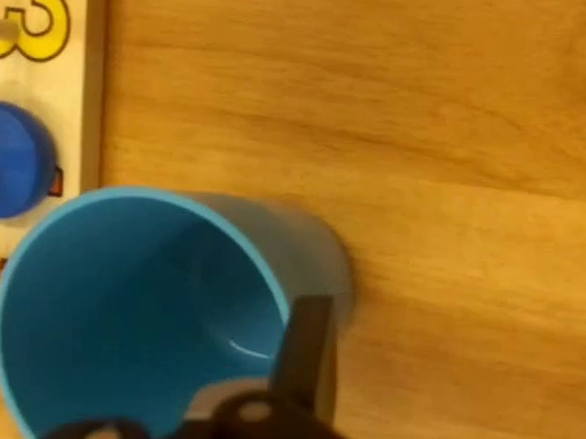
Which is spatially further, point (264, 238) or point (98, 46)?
point (98, 46)

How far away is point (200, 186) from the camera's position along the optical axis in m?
0.284

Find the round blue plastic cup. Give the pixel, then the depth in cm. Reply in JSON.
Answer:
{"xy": [138, 306], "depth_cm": 25.8}

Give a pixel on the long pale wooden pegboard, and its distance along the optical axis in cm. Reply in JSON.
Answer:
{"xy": [23, 81], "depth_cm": 28.7}

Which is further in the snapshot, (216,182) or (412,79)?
(216,182)

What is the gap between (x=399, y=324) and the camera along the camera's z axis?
26.6cm

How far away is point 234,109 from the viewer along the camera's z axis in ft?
0.907

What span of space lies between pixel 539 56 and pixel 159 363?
0.145 meters

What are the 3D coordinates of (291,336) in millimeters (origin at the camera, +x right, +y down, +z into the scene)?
(0, 19, 140)

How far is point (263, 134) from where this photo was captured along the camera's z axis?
0.274 m

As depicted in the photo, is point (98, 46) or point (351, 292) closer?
point (351, 292)

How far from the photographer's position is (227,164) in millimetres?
280

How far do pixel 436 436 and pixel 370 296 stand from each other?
50 millimetres

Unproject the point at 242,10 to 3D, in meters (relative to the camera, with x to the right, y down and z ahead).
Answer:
(-0.015, -0.066, 0.271)

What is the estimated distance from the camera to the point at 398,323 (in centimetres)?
26.7

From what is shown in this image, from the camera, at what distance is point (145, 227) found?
9.32 inches

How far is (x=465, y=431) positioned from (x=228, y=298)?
0.088 metres

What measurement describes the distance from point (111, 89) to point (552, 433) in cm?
18.1

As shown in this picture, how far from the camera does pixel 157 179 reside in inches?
11.39
